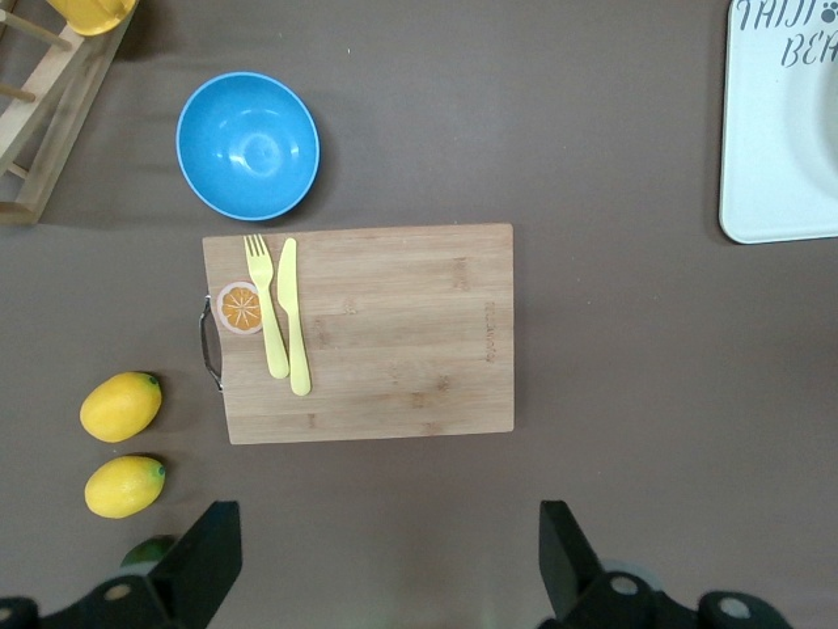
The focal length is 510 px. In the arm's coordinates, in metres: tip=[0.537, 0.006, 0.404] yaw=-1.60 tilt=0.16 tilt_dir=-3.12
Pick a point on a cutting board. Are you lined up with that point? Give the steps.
Cutting board: at (406, 307)
Going straight down, the gripper lands at: (410, 288)
Offset right in the picture ≈ -0.004 m
Offset up in the picture ≈ -0.020 m
Picture right, in the arm's axes = (cos(yaw), sin(yaw)) = (cos(-1.60), sin(-1.60)) = (-0.029, -1.000)
Picture up, in the arm's axes = (-sin(yaw), cos(yaw)) = (1.000, -0.029)
Move = offset right × picture right + offset up × picture up = -0.004 × (-0.029, -1.000) + (-0.020) × (1.000, -0.029) = (-0.020, 0.005) m
New position = tip + move = (0.537, 0.006) + (-0.020, 0.005) = (0.517, 0.011) m
Distance to move = √((-0.020)² + 0.005²) = 0.021 m
Lined up (within 0.02 m)? 0.021 ≥ 0.02, so no
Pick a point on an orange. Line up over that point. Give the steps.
Orange: at (237, 304)
Going straight down, the gripper lands at: (410, 288)
Offset right in the picture ≈ -0.185 m
Offset up in the picture ≈ -0.011 m
Picture right, in the arm's axes = (cos(yaw), sin(yaw)) = (cos(-1.60), sin(-1.60)) = (-0.029, -1.000)
Picture up, in the arm's axes = (-sin(yaw), cos(yaw)) = (1.000, -0.029)
Move = offset right × picture right + offset up × picture up = -0.185 × (-0.029, -1.000) + (-0.011) × (1.000, -0.029) = (-0.006, 0.185) m
New position = tip + move = (0.537, 0.006) + (-0.006, 0.185) = (0.531, 0.191) m
Distance to move = √((-0.006)² + 0.185²) = 0.185 m
Lined up already (within 0.02 m)? 0.185 ≥ 0.02, so no
